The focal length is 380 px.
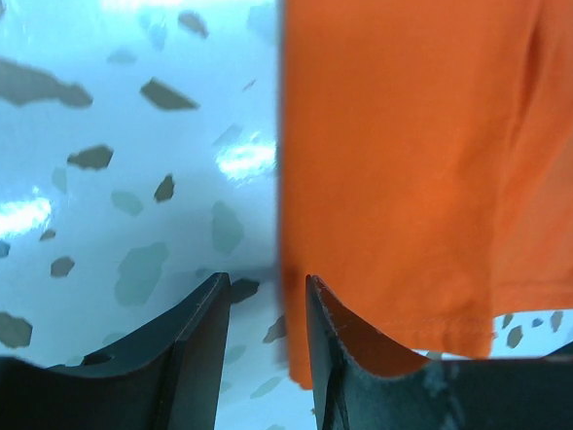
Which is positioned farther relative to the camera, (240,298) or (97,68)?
(240,298)

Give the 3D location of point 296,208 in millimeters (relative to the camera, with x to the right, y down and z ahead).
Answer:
(4, -3, 154)

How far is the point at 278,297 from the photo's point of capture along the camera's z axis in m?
0.17

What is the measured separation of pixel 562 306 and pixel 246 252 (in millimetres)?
216

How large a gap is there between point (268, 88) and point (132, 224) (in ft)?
0.22

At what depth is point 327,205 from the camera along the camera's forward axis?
0.16 metres

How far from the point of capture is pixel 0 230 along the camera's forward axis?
118 millimetres

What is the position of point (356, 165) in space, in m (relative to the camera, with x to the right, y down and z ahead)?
(0.029, -0.020, 0.157)

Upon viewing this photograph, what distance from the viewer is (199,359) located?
92 millimetres

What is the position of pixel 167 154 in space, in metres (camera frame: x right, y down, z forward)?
(-0.041, -0.021, 0.130)

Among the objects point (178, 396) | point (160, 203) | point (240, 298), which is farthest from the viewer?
point (240, 298)

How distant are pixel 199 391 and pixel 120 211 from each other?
0.225 ft

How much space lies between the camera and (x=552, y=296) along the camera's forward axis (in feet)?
0.77

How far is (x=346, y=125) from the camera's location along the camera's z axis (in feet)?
0.49

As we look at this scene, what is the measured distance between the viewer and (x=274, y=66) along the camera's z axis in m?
0.13

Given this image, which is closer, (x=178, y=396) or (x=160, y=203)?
(x=178, y=396)

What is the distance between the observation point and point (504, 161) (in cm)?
18.1

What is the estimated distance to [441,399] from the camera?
3.2cm

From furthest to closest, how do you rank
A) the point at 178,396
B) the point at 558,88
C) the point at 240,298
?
the point at 558,88, the point at 240,298, the point at 178,396

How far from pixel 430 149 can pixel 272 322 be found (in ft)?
0.34

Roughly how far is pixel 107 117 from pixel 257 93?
0.05 meters

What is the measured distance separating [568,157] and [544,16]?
0.259ft

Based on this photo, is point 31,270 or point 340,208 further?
point 340,208
